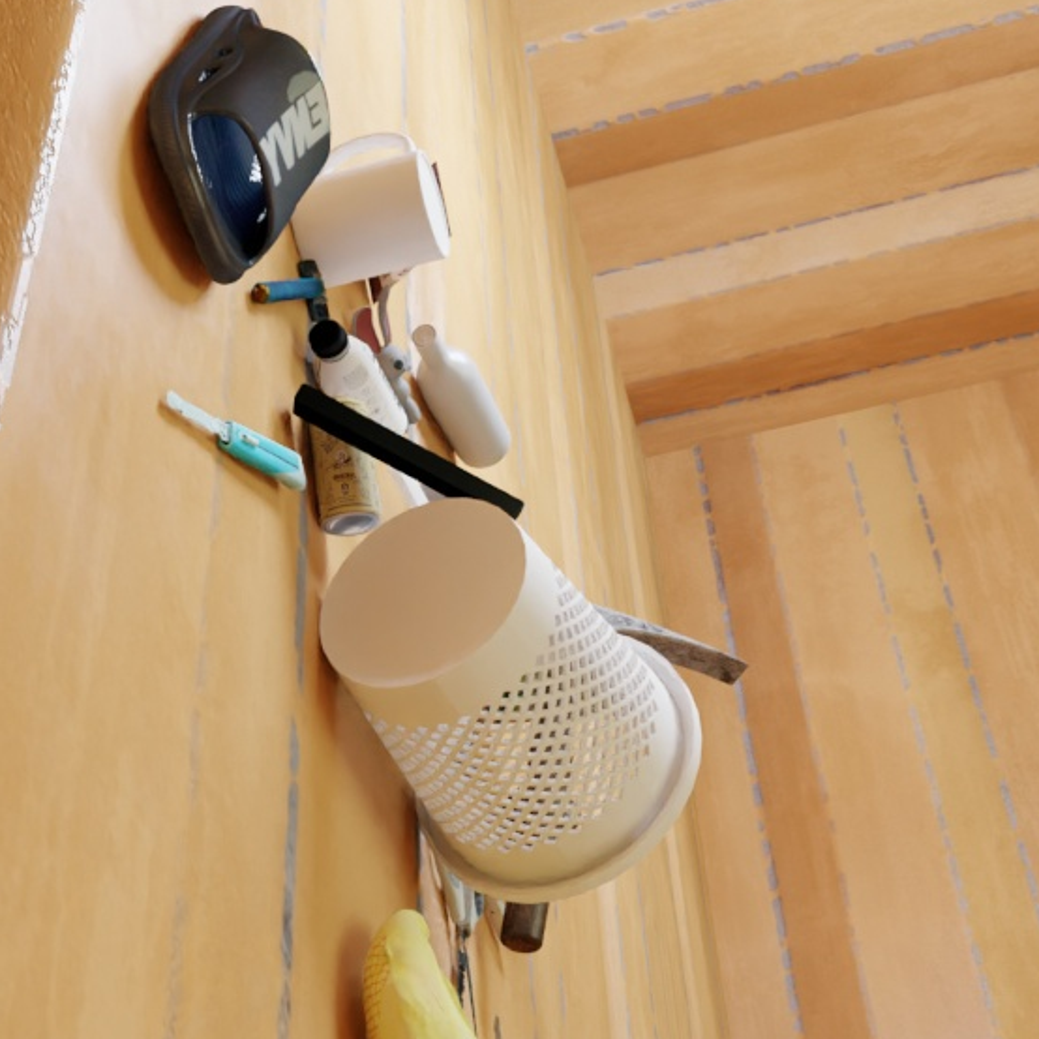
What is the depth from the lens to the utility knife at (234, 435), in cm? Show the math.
Edge pixels: (162, 403), (306, 476)
Physical size across the line of sight ≈ 8.4 cm
Apparent size = sqrt((306 - 162)^2 + (476 - 403)^2) = 161 px
Focal length ≈ 1720 px
Distance from the camera = focal length * physical size / apparent size = 1720 * 8.4 / 161 = 89.7 cm
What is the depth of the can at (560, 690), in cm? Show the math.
Edge pixels: (505, 692), (615, 702)
Physical size across the line of sight ≈ 9.1 cm
Apparent size = sqrt((615 - 505)^2 + (702 - 692)^2) = 110 px
Distance from the camera = focal length * physical size / apparent size = 1720 * 9.1 / 110 = 142.3 cm
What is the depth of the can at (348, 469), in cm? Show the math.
Edge pixels: (328, 428), (341, 536)
Physical size across the line of sight ≈ 6.7 cm
Apparent size = sqrt((341 - 328)^2 + (536 - 428)^2) = 109 px
Distance from the camera = focal length * physical size / apparent size = 1720 * 6.7 / 109 = 105.7 cm
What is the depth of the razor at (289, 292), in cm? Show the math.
Edge pixels: (249, 292), (325, 292)
Physical size across the line of sight ≈ 4.8 cm
Apparent size = 325 - 249 = 76 px
Distance from the camera = focal length * physical size / apparent size = 1720 * 4.8 / 76 = 108.6 cm
